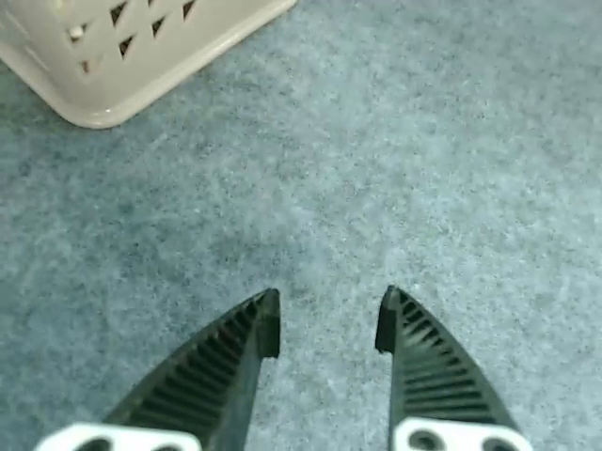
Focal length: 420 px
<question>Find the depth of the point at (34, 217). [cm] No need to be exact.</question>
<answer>16</answer>
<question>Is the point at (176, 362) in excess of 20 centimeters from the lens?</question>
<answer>no</answer>
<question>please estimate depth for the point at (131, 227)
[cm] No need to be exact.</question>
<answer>17</answer>
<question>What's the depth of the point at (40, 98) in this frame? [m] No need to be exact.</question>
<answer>0.18</answer>
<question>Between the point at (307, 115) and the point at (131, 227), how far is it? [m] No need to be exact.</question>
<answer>0.10</answer>
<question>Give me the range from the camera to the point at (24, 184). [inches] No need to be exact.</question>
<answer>7</answer>
